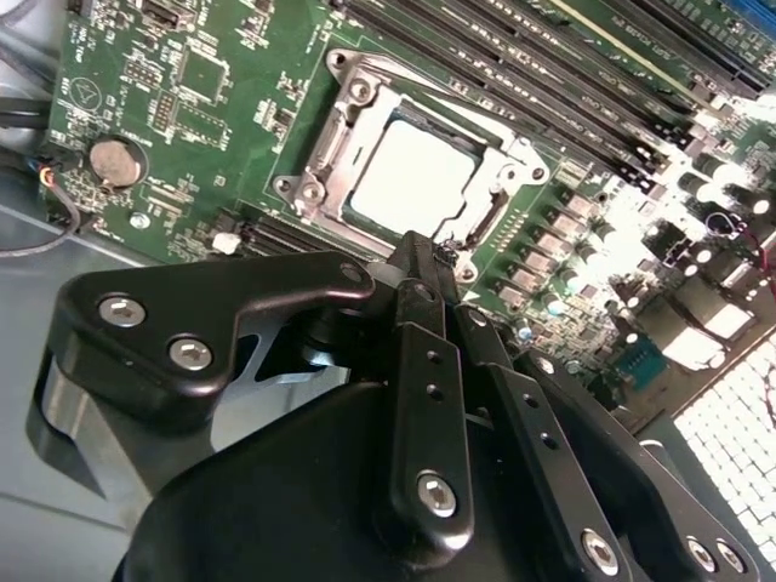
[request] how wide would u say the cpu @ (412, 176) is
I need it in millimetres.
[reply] 42 mm
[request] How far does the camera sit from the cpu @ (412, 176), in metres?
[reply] 0.198 m
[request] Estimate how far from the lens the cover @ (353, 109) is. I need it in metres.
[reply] 0.187 m
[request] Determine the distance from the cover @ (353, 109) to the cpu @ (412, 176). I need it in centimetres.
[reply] 3.5 cm
